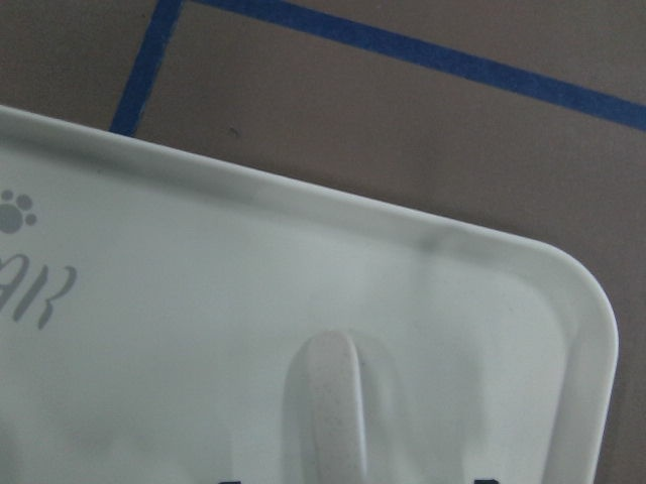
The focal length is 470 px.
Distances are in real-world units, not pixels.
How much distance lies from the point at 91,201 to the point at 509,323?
0.16m

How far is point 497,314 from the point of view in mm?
167

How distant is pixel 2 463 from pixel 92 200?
9.5cm

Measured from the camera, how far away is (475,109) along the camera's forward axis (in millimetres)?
174

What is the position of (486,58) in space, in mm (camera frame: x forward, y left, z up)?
(176, -61, 70)

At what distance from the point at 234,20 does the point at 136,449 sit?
0.521 feet

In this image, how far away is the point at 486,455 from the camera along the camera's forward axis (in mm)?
161

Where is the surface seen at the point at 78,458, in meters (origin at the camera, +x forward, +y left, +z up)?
(0.160, 0.084, -0.073)

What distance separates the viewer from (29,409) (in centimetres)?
16.2

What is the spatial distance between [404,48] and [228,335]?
0.406 feet

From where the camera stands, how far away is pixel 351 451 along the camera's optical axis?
0.16m

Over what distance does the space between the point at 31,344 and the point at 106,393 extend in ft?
0.10

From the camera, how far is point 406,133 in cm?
17.3

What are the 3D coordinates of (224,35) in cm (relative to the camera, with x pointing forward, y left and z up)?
(17.7, 3.7, 7.9)

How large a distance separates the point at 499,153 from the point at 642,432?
0.11 metres

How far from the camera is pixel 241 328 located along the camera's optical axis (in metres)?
0.17

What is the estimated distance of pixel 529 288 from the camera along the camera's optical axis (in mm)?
168

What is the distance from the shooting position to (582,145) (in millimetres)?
173
